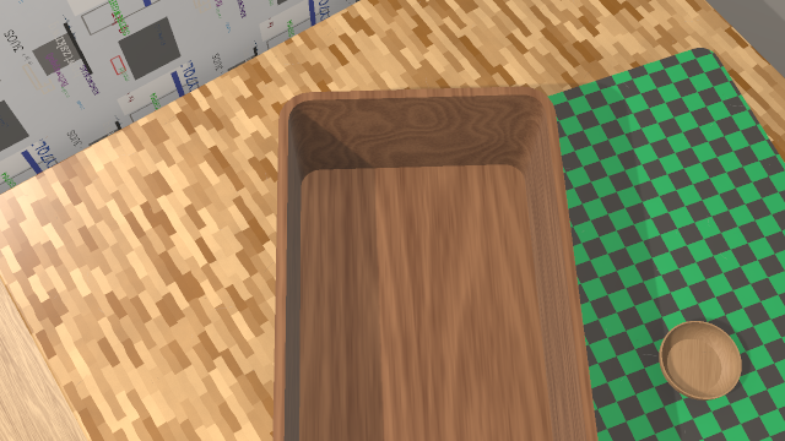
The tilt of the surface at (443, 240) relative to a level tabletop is 0 degrees.
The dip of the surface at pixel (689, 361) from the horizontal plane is 0 degrees.
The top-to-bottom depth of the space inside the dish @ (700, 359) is 1.8 centimetres.
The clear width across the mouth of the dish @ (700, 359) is 6.8 centimetres.
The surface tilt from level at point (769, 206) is 0 degrees.
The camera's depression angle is 65 degrees.
